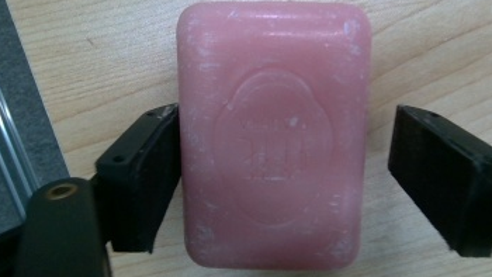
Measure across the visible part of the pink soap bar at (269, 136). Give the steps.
True size ≈ 4.7 cm
Opposite edges: (182, 136), (364, 136)
Size in pixels = 364 - 182 = 182 px
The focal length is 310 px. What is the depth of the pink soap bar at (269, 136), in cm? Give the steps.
Distance = focal length × true size / size in pixels = 310 × 4.7 / 182 = 8.0 cm
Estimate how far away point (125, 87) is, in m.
0.113
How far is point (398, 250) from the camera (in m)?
0.117
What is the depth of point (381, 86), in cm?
10.9
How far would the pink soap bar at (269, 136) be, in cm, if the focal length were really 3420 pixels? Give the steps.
Distance = focal length × true size / size in pixels = 3420 × 4.7 / 182 = 88.3 cm
